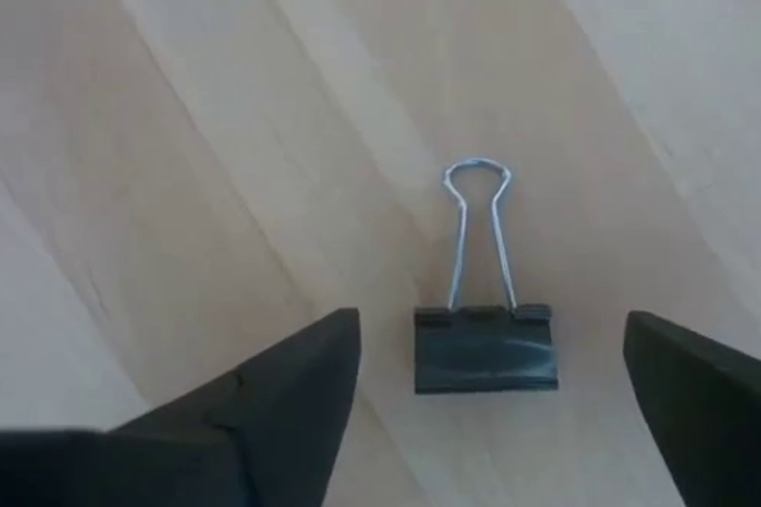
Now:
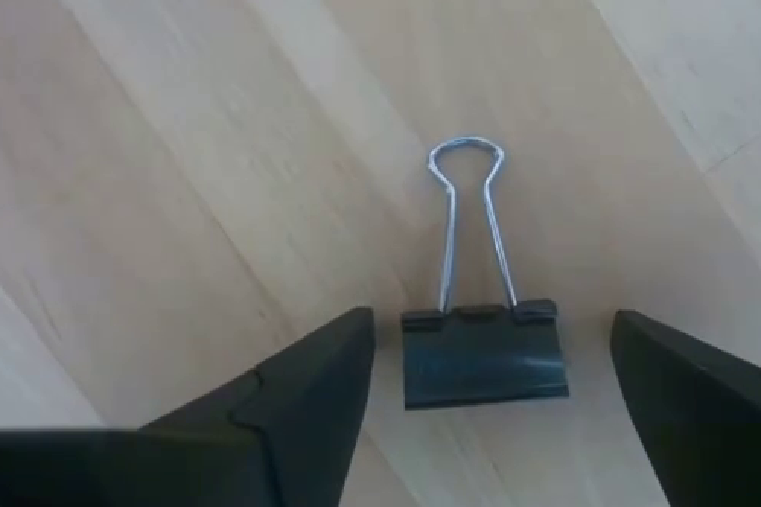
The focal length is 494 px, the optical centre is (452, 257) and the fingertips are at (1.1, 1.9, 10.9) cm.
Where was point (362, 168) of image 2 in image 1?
[387, 180]
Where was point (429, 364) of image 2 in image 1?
[438, 355]
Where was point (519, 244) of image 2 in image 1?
[520, 254]
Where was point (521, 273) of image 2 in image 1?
[521, 280]
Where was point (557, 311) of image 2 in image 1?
[552, 313]
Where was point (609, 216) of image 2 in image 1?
[599, 233]
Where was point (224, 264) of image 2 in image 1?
[259, 258]
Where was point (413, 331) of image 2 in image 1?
[425, 324]
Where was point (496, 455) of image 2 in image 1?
[492, 438]
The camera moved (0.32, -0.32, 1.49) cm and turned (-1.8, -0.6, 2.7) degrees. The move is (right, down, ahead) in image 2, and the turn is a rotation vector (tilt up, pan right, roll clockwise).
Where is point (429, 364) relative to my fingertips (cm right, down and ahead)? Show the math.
Match in image 1: (438, 355)
Lens distortion: small
With the camera's turn undone = (438, 355) rotated by (1.8, 0.6, -2.7) degrees = (447, 339)
Parallax in y = 339 - 364 = -25 px
Pixels from centre = 339 - 257 = 82 px
Depth = (focal length · move down - pixels from centre · move ahead) / parallax = (494 · (-0.32) - 82 · 1.49) / (-25) = (-158.08 - 122.18) / (-25) = -280.26 / (-25) = 11.2 cm
Right of the camera = (x - centre x) · depth / focal length = (429 - 452) · 11.2 / 494 = -0.5 cm
Down from the camera = (y - centre y) · depth / focal length = (364 - 257) · 11.2 / 494 = 2.4 cm
Offset = (right, down, depth) - fingertips = (-0.5, 2.4, 11.2) - (1.1, 1.9, 10.9) = (-1.6, 0.5, 0.3) cm
Between the fingers? yes
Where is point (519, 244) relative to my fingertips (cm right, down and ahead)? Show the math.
Match in image 1: (520, 254)
Lens distortion: small
With the camera's turn undone = (520, 254) rotated by (1.8, 0.6, -2.7) degrees = (525, 235)
Parallax in y = 235 - 244 = -9 px, too small to triangulate
Depth ≈ 11.1 cm
Right of the camera = (x - centre x) · depth / focal length = (519 - 452) · 11.1 / 494 = 1.5 cm
Down from the camera = (y - centre y) · depth / focal length = (244 - 257) · 11.1 / 494 = -0.3 cm
Offset = (right, down, depth) - fingertips = (1.5, -0.3, 11.1) - (1.1, 1.9, 10.9) = (0.4, -2.2, 0.2) cm
Between the fingers? no
